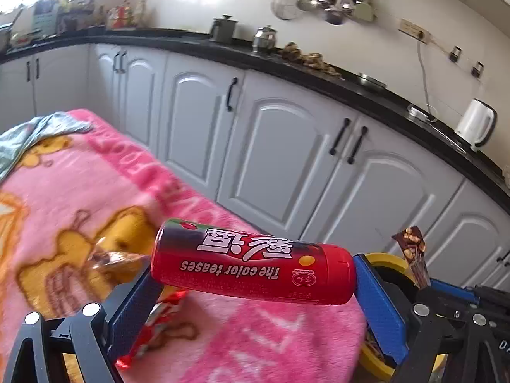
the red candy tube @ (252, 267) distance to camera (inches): 3.8
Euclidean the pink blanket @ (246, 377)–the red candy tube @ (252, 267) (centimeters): 15.7
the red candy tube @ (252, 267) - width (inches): 1.1
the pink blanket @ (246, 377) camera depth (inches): 6.8
